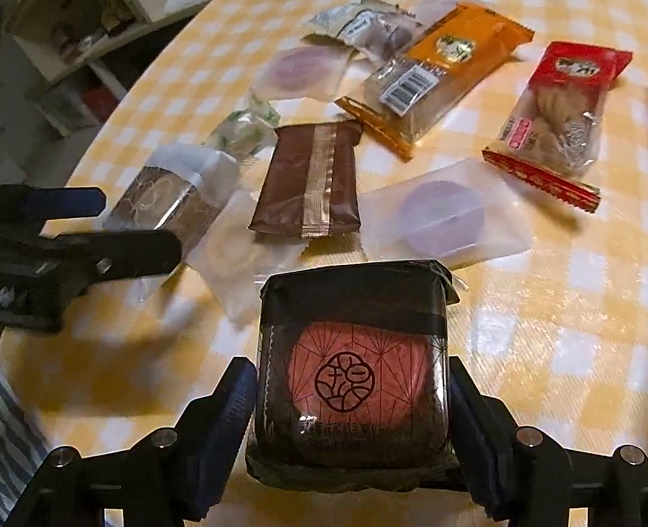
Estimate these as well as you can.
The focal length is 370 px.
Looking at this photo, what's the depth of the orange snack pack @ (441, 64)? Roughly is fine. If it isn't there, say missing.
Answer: Approx. 7 inches.
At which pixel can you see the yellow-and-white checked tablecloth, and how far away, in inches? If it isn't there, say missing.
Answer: (562, 324), 5 inches
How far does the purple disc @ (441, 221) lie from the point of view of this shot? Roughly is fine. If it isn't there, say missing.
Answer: Approx. 6 inches.
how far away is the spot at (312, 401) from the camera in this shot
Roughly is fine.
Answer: Approx. 4 inches.
